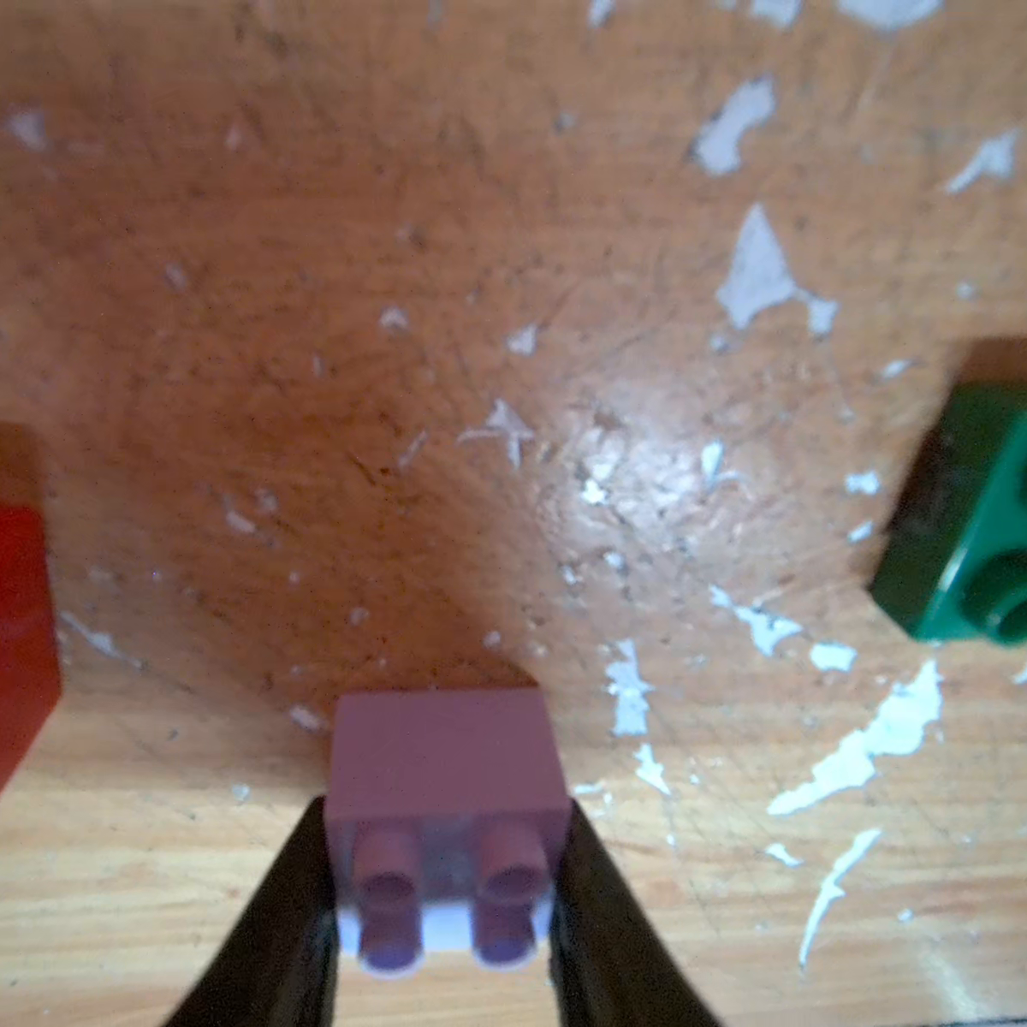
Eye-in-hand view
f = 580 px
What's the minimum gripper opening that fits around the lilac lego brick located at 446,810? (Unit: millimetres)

31 millimetres

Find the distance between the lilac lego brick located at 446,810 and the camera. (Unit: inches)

2.8 inches

